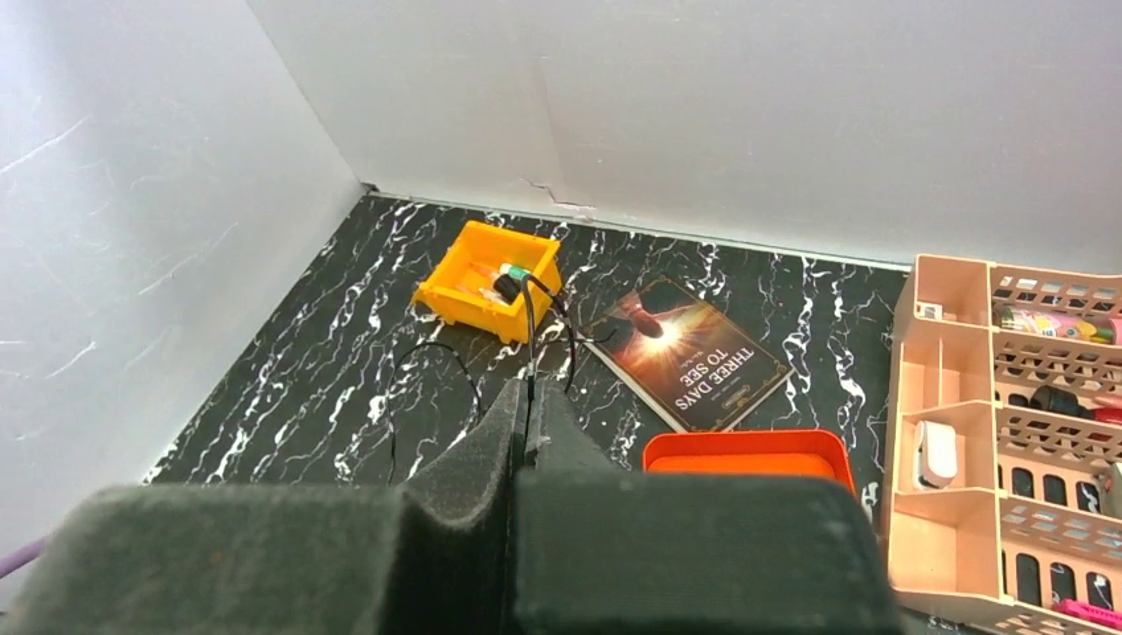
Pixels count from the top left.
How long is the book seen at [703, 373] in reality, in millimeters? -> 209
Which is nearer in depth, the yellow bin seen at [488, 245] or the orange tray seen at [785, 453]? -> orange tray
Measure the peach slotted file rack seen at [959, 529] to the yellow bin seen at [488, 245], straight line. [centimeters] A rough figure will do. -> 60
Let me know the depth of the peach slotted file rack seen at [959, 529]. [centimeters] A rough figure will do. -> 50
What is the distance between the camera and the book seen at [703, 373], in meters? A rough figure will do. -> 0.64
